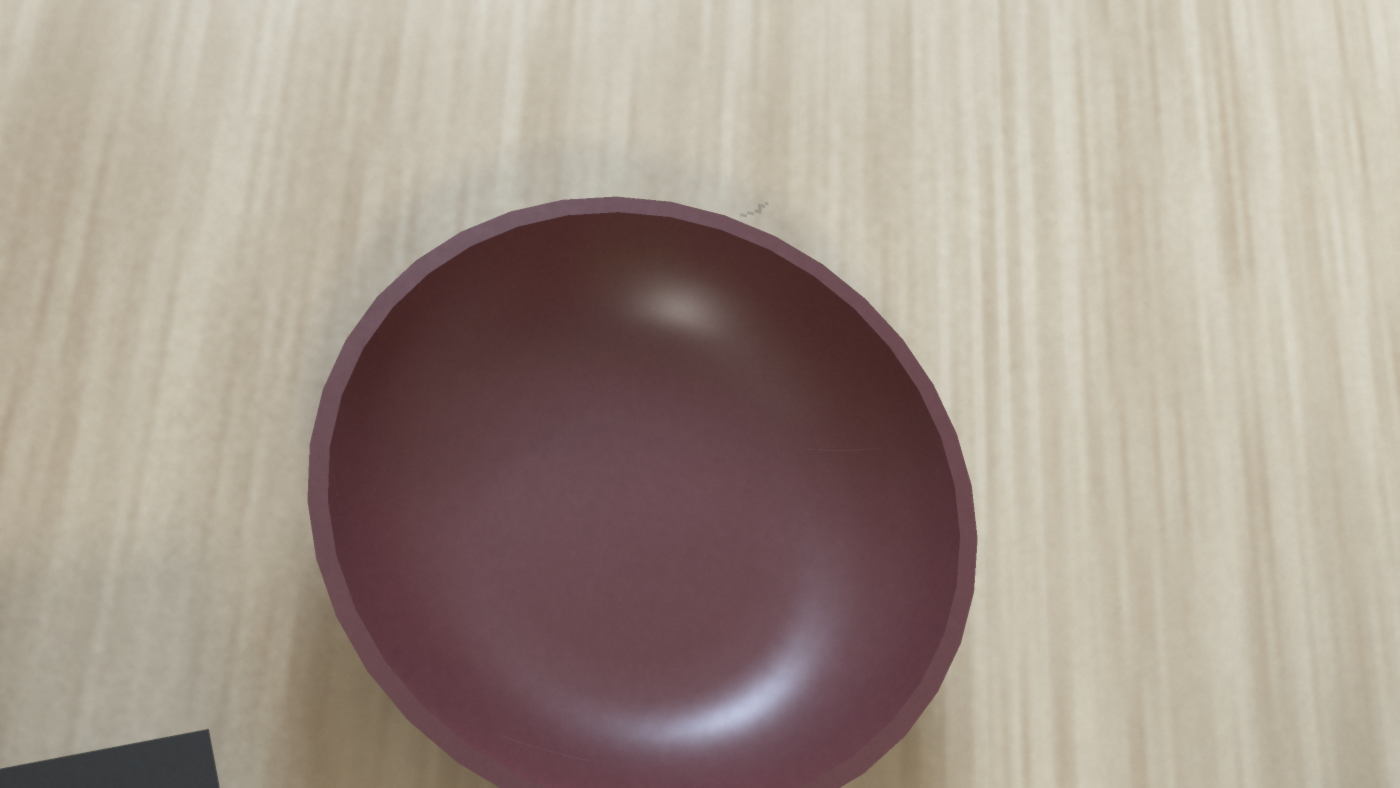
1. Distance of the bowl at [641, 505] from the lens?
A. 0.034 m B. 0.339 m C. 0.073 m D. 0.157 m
B
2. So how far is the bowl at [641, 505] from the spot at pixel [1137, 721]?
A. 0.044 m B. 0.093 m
B
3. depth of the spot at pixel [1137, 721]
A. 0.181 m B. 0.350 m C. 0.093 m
B
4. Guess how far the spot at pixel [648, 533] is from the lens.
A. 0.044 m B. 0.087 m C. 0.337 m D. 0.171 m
C
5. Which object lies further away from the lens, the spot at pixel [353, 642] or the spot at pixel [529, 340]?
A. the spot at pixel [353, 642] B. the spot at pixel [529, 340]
B
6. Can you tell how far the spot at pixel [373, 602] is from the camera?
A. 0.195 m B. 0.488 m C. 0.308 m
C
